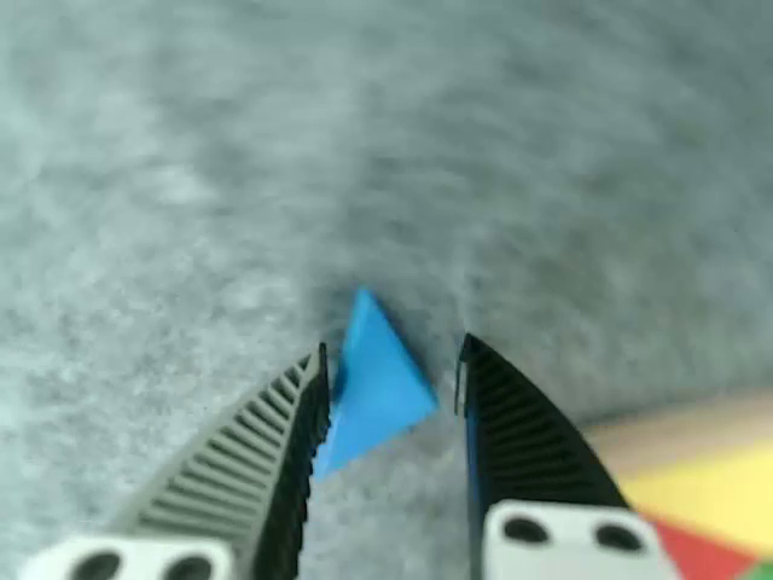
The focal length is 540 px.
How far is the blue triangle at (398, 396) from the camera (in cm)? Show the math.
True size: about 2.5 cm
Endpoints: (335, 381), (436, 405)
Size in pixels = sqrt((436 - 335)^2 + (405 - 381)^2) = 104 px
Depth = focal length * true size / size in pixels = 540 * 2.5 / 104 = 13.0 cm
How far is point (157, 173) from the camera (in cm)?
10.6
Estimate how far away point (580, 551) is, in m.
0.071
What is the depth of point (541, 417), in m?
0.101
